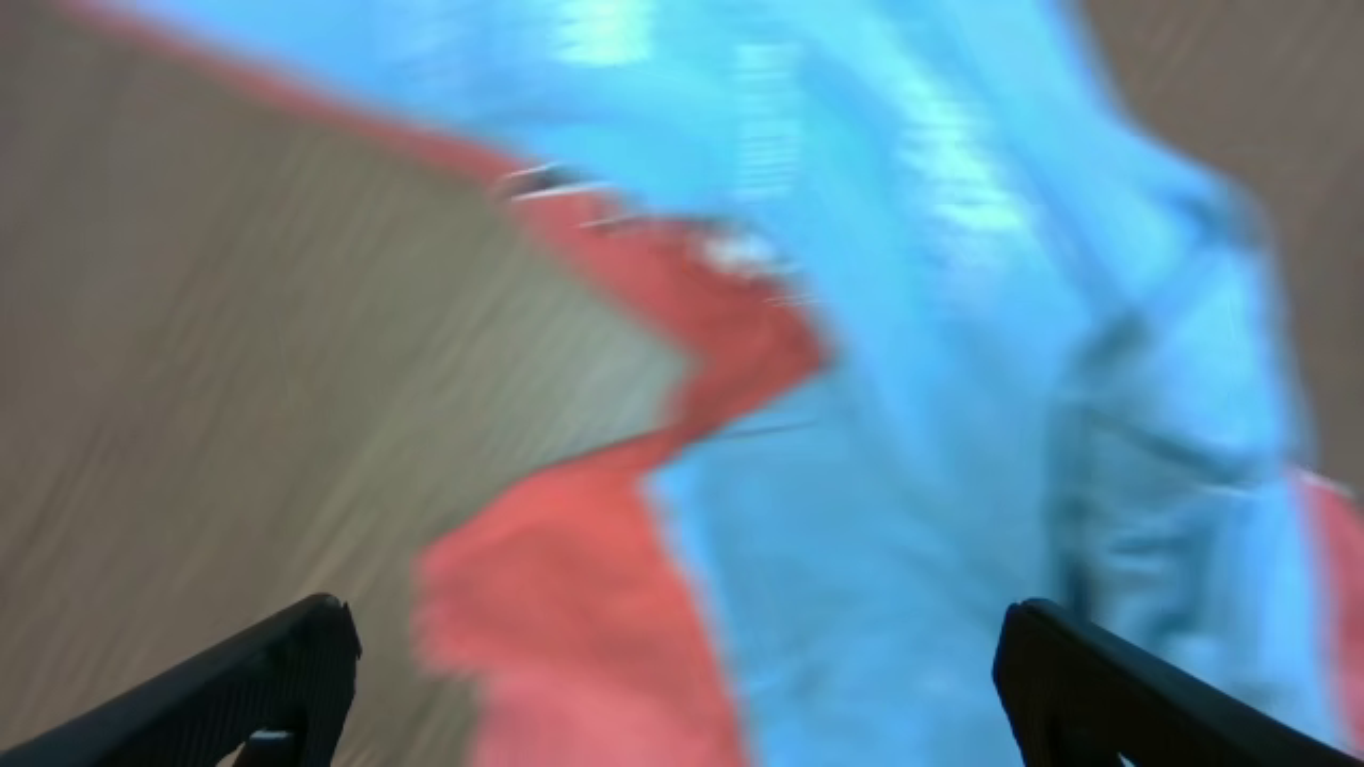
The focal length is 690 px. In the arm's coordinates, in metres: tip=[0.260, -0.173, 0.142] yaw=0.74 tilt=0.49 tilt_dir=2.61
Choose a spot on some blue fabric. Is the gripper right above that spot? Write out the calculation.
Blue fabric: pixel (1038, 444)
Where the gripper would land: (744, 496)
Error right in the picture ≈ 0.097 m
Error up in the picture ≈ 0.020 m
Picture right, in the arm's axes = (cos(yaw), sin(yaw)) = (cos(0.74), sin(0.74)) = (0.738, 0.674)
Picture up, in the arm's axes = (-sin(yaw), cos(yaw)) = (-0.674, 0.738)
Move = error right · picture right + error up · picture up = 0.097 · (0.738, 0.674) + 0.020 · (-0.674, 0.738) = (0.058, 0.080) m
Target = tip + move = (0.260, -0.173) + (0.058, 0.080) = (0.318, -0.093) m
Length of the move = √(0.058² + 0.080²) = 0.099 m
Lined up (within 0.02 m)? 0.099 ≥ 0.02, so no
